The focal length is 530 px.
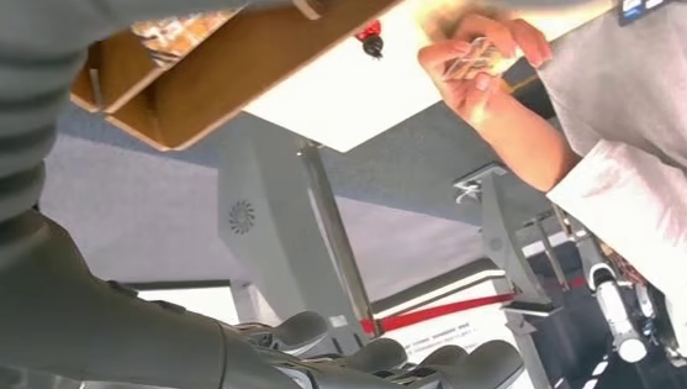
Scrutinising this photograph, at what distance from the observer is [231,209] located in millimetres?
1525

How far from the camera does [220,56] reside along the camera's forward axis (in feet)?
0.813

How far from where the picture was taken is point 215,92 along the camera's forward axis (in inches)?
9.81

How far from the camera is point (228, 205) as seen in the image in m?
1.532

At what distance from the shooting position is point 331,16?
0.220 meters

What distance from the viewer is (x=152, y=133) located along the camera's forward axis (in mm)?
265

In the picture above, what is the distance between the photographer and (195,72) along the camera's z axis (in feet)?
0.840

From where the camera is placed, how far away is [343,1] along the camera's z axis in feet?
0.712
